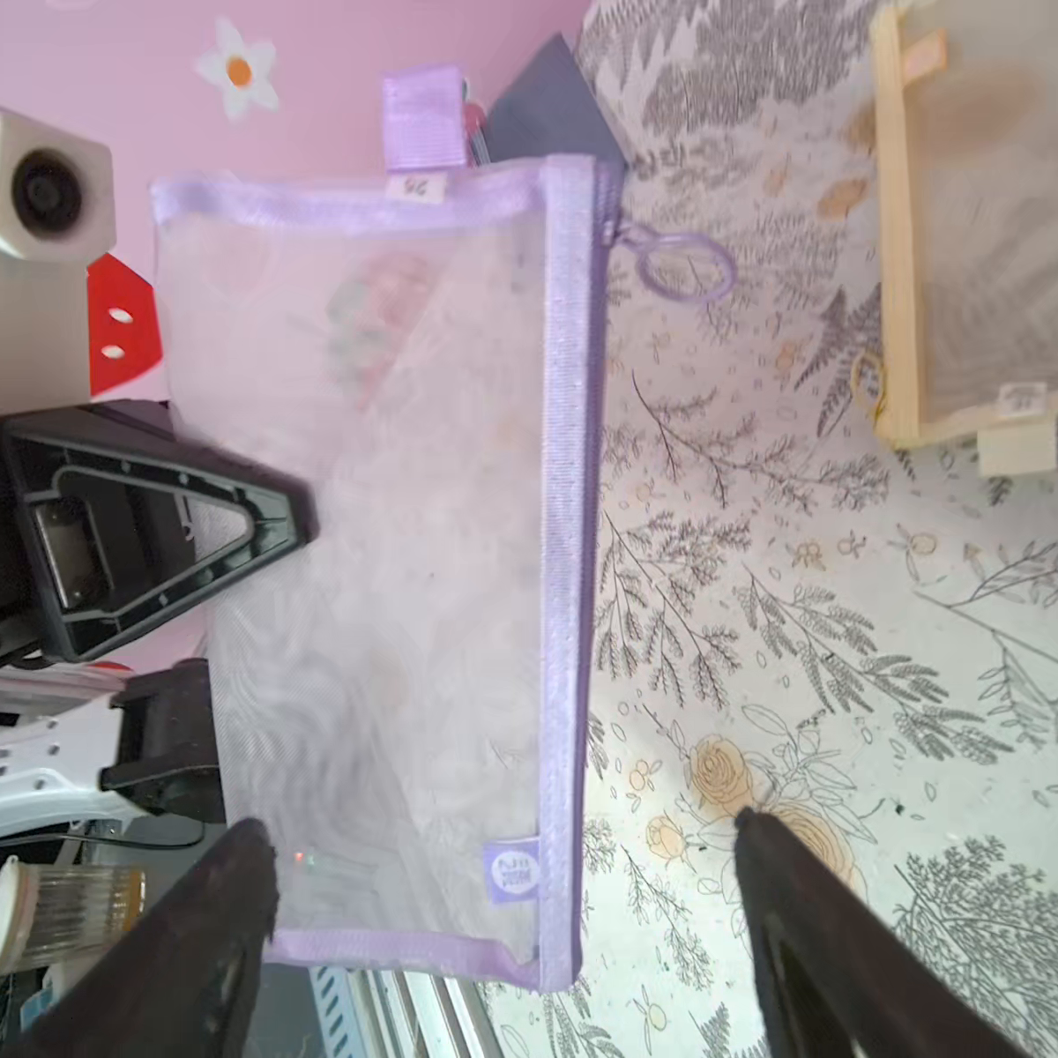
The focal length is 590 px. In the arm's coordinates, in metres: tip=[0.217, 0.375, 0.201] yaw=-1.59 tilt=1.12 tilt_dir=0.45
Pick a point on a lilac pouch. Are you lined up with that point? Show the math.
Lilac pouch: at (378, 548)
Going straight down, the gripper lands at: (856, 849)
Offset right in the image ≈ -0.037 m
Offset up in the image ≈ 0.061 m
Image right, in the arm's axes = (cos(yaw), sin(yaw)) = (cos(-1.59), sin(-1.59)) = (-0.019, -1.000)
Image up, in the arm's axes = (-sin(yaw), cos(yaw)) = (1.000, -0.019)
Move = offset right * image right + offset up * image up = -0.037 * (-0.019, -1.000) + 0.061 * (1.000, -0.019) = (0.062, 0.036) m
New position = tip + move = (0.217, 0.375) + (0.062, 0.036) = (0.279, 0.411) m
Distance to move = sqrt(0.062^2 + 0.036^2) = 0.072 m
Lined up (within 0.02 m)? 0.072 >= 0.02, so no
